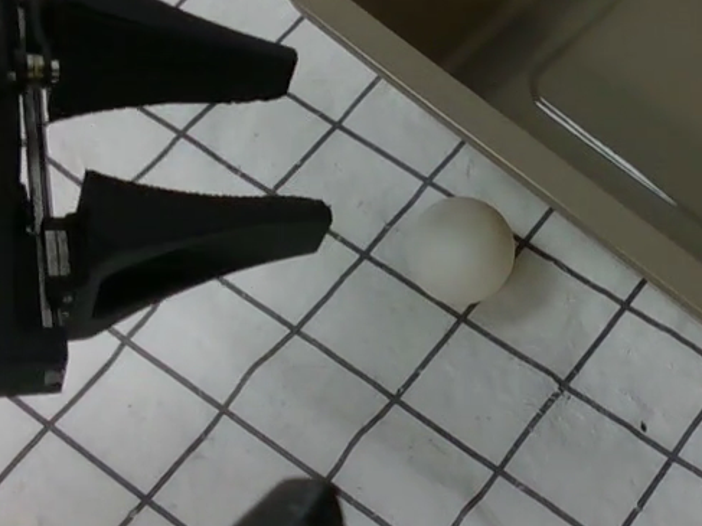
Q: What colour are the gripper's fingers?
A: The gripper's fingers are black.
Q: What's the depth of the point at (534, 427) in this frame?
A: 46.5 cm
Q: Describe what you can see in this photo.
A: A pale, rounded object rests on a white surface marked with a grid of dark lines. Two dark gripper fingers reach in from the left, and part of a grey-brown container or sink-like basin with a raised rim fills the upper right corner. Another dark, blurry shape pokes in at the bottom edge.
Q: How far away from the viewer does the loose ball at (459, 252) sit?
A: 47.5 cm
Q: Quick one: how much further out is the point at (434, 294) than the point at (137, 203)?
A: 12.6 cm
